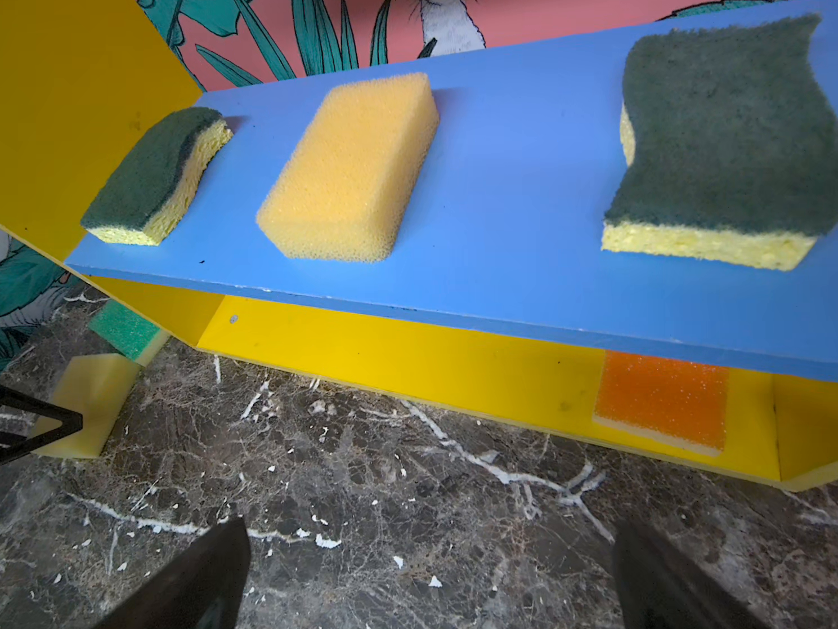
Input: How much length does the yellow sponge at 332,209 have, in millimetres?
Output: 111 millimetres.
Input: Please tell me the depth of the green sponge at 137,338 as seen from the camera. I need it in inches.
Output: 16.8 inches.
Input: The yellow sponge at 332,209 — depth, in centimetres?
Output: 18.3 centimetres.
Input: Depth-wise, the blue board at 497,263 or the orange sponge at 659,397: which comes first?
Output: The blue board.
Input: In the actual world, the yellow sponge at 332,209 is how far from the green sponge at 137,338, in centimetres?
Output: 37.8 centimetres.
